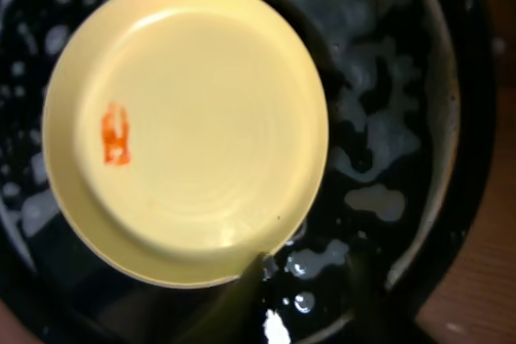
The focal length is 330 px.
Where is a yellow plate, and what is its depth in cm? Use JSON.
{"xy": [185, 129], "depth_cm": 22.2}
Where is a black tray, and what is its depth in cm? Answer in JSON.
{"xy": [466, 129], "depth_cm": 19.1}
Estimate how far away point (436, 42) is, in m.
0.19
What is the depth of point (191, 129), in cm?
22.1
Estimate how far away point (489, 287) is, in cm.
19.5
